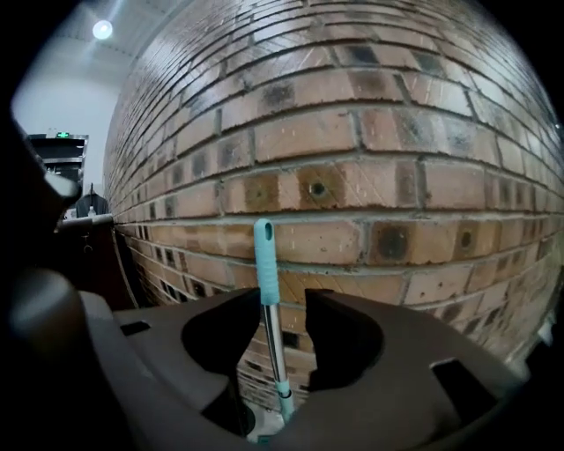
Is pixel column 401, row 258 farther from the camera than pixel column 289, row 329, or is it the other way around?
pixel column 289, row 329
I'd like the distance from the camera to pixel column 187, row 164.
0.194 metres
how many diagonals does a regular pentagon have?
five
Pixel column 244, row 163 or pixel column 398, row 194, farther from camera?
pixel column 244, row 163
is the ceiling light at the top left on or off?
on
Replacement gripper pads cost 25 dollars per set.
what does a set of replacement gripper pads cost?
A set costs 25 dollars.
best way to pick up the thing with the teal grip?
close gently around the handle and lift straight up
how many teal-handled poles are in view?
There is one teal-handled pole.
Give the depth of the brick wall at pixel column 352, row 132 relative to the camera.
0.111 metres
